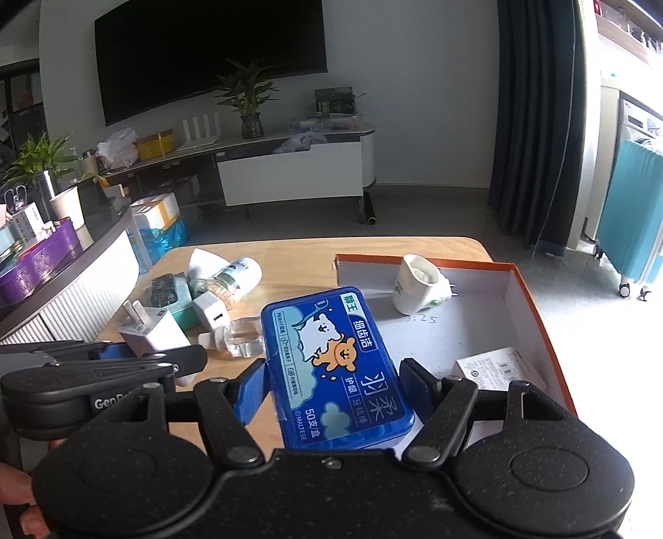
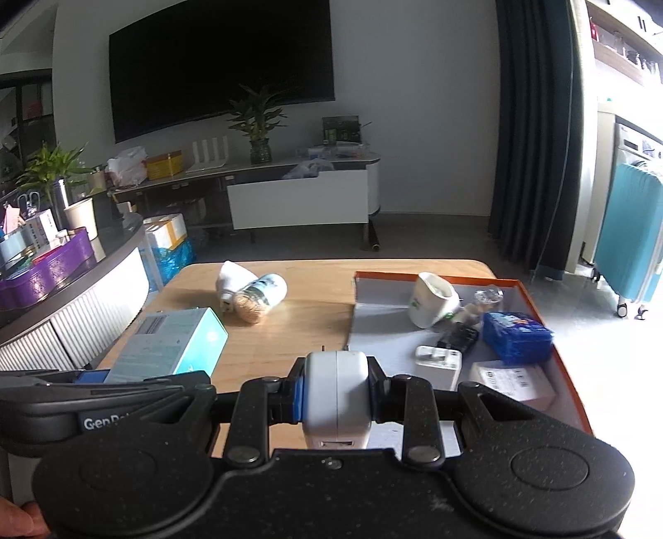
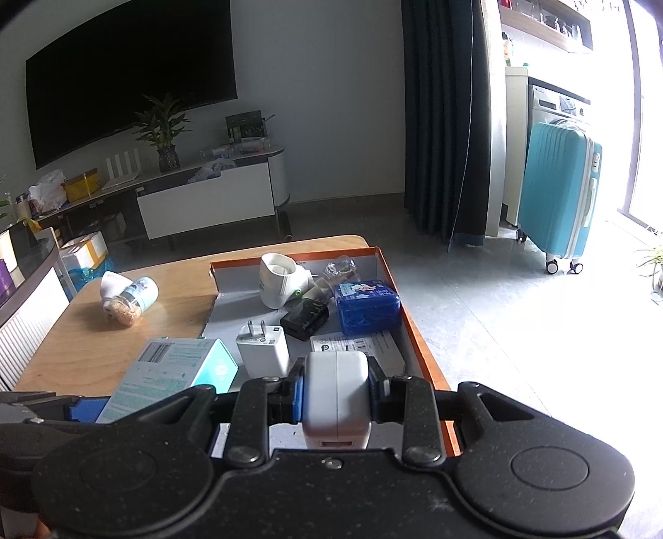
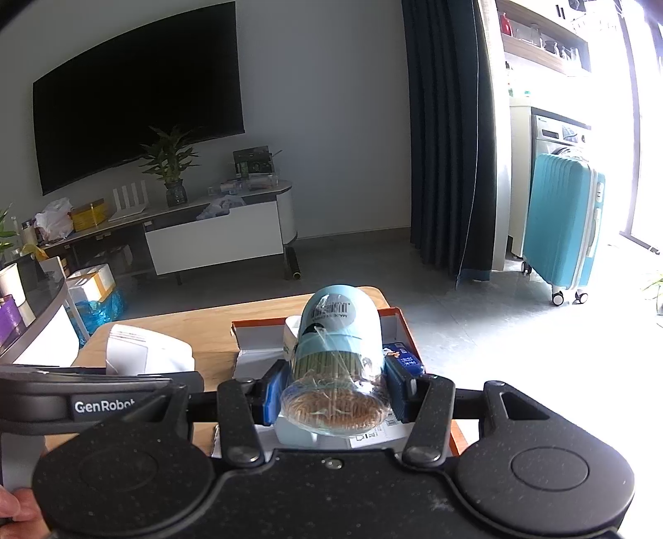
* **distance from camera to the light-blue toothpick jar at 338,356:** 11.1 cm.
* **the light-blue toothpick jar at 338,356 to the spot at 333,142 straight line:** 149.1 cm.
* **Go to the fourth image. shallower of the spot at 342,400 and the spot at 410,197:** The spot at 342,400.
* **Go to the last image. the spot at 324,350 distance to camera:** 11.3 cm.
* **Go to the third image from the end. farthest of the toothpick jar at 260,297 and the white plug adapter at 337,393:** The toothpick jar.
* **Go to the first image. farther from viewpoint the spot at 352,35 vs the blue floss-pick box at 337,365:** The spot at 352,35.
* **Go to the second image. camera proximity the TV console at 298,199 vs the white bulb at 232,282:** The white bulb.
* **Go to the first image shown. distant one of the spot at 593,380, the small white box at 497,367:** The spot at 593,380.
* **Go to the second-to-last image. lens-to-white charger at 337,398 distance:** 10.0 cm.
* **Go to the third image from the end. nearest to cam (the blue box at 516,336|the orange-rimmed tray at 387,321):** The blue box.
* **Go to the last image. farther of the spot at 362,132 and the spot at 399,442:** The spot at 362,132.
